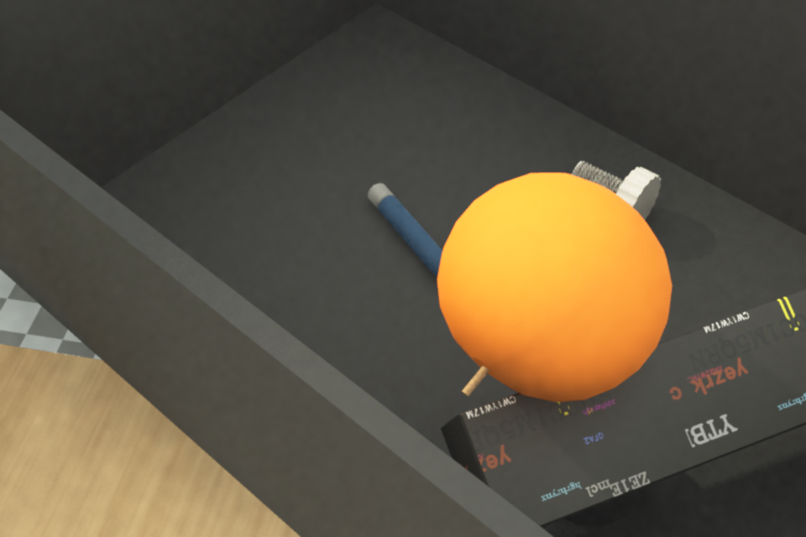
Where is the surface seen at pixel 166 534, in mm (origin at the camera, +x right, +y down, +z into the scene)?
(-88, 99, 408)

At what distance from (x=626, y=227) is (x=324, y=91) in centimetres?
28.2

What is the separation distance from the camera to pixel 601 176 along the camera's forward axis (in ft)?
1.606

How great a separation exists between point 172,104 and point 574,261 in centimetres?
28.7

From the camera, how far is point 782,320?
1.216 ft

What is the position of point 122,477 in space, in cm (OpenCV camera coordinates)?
(-10.8, 8.1, 42.4)

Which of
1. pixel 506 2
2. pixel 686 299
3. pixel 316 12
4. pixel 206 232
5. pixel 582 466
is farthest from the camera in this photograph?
pixel 316 12

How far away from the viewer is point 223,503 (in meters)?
0.415

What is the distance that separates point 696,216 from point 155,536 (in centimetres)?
27.2

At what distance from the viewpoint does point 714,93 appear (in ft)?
1.565

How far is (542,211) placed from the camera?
1.027ft

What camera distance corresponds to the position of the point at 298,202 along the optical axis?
1.681 feet

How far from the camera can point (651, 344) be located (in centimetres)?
32.3

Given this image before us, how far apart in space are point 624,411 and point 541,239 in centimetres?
7.9

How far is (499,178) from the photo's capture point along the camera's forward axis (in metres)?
0.518

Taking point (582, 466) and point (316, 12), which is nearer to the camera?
point (582, 466)

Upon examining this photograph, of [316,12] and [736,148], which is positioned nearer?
[736,148]

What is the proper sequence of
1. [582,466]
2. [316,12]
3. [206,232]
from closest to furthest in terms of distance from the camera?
1. [582,466]
2. [206,232]
3. [316,12]

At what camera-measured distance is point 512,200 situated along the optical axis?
320 mm

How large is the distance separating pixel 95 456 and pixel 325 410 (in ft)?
0.533

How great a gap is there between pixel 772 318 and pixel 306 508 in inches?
6.74

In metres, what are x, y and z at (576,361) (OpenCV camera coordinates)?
(0.049, 0.026, 0.311)

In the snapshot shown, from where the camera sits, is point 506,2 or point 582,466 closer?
point 582,466
